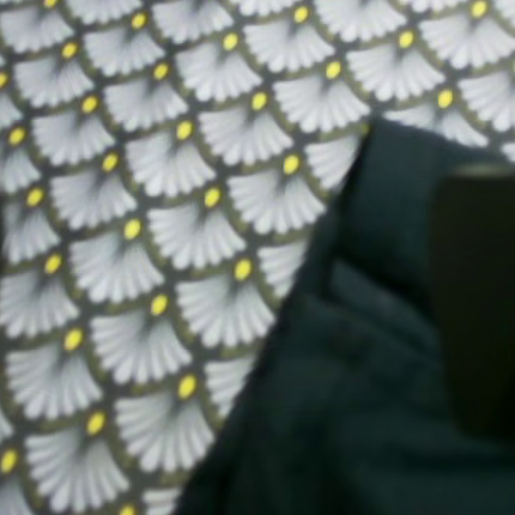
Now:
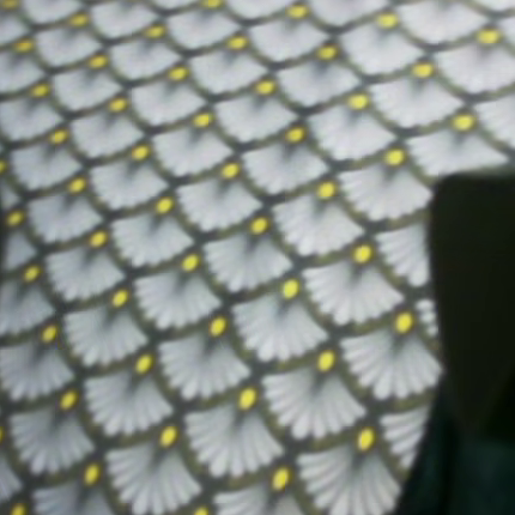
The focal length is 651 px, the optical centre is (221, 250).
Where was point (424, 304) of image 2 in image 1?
[263, 252]
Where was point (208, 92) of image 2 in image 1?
[75, 20]
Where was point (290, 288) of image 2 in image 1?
[130, 227]
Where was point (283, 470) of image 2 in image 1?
[98, 414]
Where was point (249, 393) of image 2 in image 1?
[74, 334]
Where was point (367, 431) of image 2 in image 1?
[188, 378]
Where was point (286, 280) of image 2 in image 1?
[128, 220]
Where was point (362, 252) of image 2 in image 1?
[208, 195]
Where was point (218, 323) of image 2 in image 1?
[52, 261]
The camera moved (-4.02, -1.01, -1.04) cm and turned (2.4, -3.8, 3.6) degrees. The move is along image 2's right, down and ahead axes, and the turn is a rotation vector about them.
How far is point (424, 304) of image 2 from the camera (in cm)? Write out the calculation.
In image 1: (263, 252)
Lens distortion: small
Corrected for the turn = (263, 252) rotated by (-2.4, 3.8, -3.6) degrees = (308, 275)
Parallax in x = 308 − 424 = -116 px
Pixels from centre = 308 − 221 = 87 px
Depth = (focal length × move right − pixels from centre × move ahead) ÷ parallax = (651 × (-4.02) − 87 × (-1.04)) ÷ (-116) = (-2617.02 − (-90.48)) ÷ (-116) = -2526.54 ÷ (-116) = 21.8 cm
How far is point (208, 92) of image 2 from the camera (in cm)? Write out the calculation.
In image 1: (75, 20)
Lens distortion: small
Corrected for the turn = (75, 20) rotated by (-2.4, 3.8, -3.6) degrees = (108, 61)
Parallax in x = 108 − 208 = -100 px
Pixels from centre = 108 − 221 = -113 px
Depth = (focal length × move right − pixels from centre × move ahead) ÷ parallax = (651 × (-4.02) − (-113) × (-1.04)) ÷ (-100) = (-2617.02 − 117.52) ÷ (-100) = -2734.54 ÷ (-100) = 27.3 cm
